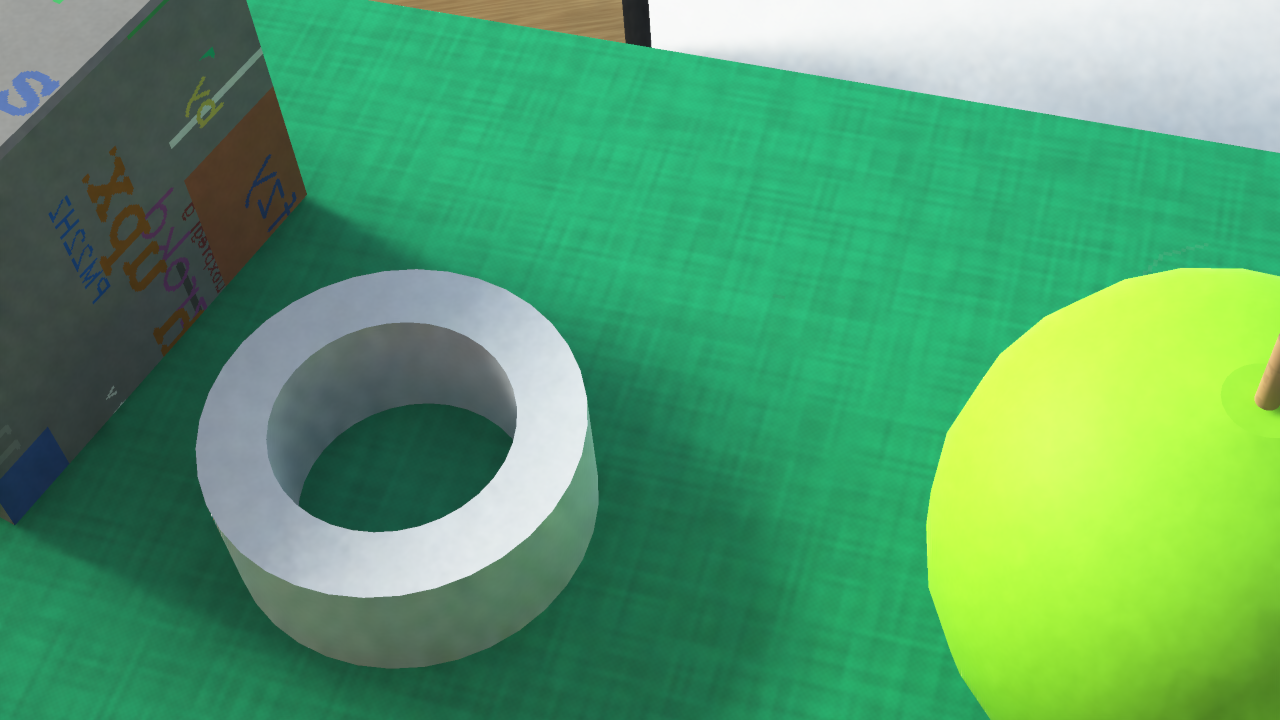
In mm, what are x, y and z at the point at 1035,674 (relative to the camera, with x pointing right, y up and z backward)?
(40, -32, -182)

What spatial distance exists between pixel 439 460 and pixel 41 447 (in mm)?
53

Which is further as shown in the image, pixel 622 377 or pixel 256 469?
pixel 622 377

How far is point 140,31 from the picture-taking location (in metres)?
0.23

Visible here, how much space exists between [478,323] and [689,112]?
0.211 ft

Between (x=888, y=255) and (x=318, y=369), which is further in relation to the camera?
(x=888, y=255)

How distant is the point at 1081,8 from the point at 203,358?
124.2 cm

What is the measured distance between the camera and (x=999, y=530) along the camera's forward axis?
184 millimetres

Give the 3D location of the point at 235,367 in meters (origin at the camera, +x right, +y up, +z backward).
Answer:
(-0.053, -0.001, -0.233)

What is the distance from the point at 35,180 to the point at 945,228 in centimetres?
12.8

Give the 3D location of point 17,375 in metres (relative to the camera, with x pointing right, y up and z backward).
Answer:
(-0.080, -0.002, -0.231)

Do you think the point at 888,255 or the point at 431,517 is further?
the point at 888,255

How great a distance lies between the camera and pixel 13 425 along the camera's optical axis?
234 millimetres

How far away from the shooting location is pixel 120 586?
0.24 meters

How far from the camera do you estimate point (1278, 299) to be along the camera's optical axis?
18.7 cm

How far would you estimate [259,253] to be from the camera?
269 mm

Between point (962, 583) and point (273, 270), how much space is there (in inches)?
4.88

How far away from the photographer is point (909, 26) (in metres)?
1.40

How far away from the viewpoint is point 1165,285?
191 millimetres

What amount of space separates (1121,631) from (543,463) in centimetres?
7.7

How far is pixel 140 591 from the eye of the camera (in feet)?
0.78
